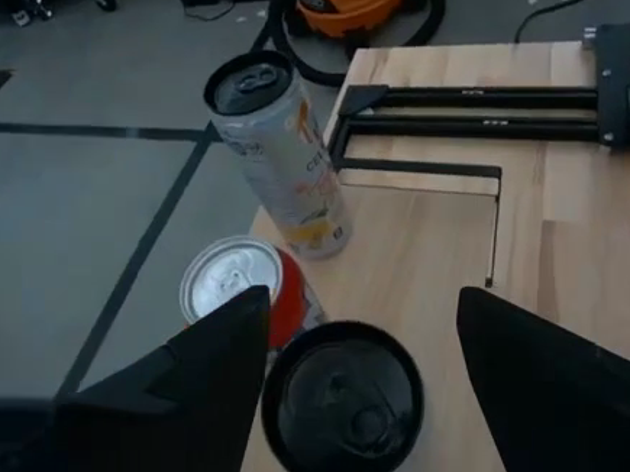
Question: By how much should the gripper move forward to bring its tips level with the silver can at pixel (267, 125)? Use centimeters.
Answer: 16.2cm

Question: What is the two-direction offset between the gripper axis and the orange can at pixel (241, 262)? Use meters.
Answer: 0.053m to the left and 0.041m down

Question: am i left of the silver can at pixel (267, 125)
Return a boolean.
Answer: False

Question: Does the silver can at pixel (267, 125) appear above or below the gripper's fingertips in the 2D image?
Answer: Above

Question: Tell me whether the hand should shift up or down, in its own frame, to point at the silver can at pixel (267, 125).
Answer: Up

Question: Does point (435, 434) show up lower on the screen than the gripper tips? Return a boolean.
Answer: True

